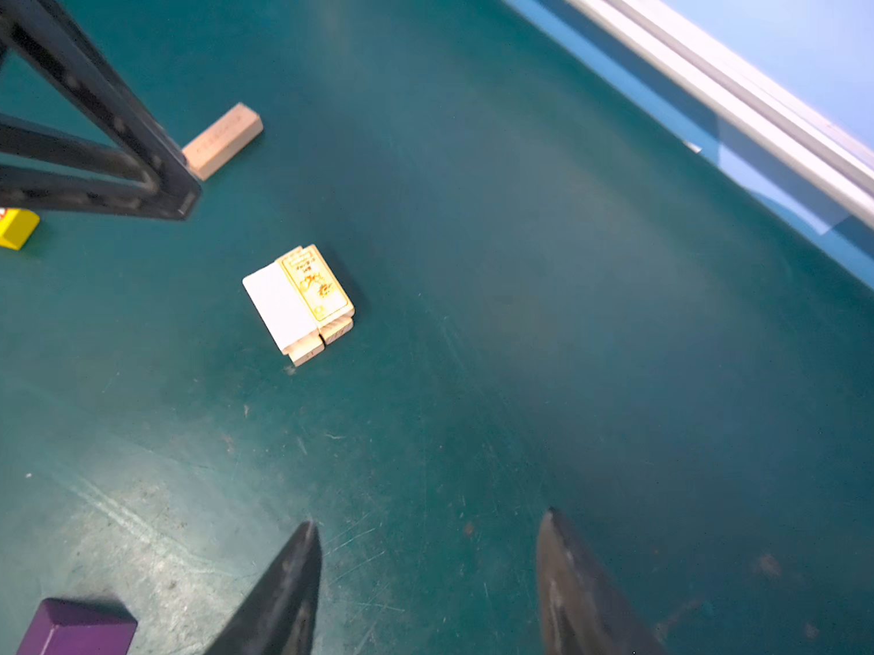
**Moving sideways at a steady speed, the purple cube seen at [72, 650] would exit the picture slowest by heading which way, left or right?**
Right.

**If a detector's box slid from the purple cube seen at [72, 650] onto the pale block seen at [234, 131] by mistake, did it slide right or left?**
Right.

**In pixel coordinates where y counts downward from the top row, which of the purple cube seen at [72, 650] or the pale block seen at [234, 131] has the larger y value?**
The purple cube.

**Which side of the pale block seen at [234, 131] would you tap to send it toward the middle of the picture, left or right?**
Left.

